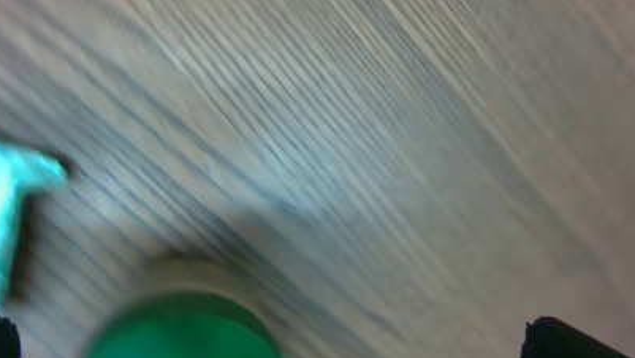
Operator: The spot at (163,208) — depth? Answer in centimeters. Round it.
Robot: Looks like 21 cm.
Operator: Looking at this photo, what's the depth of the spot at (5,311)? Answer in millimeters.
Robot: Looks like 200 mm.
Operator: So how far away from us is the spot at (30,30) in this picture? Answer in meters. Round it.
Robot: It's about 0.20 m away.
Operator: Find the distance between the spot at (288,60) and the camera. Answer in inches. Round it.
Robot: Depth: 9 in.
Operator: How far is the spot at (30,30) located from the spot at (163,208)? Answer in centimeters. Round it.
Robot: Somewhere around 9 cm.
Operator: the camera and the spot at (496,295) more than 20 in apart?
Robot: no
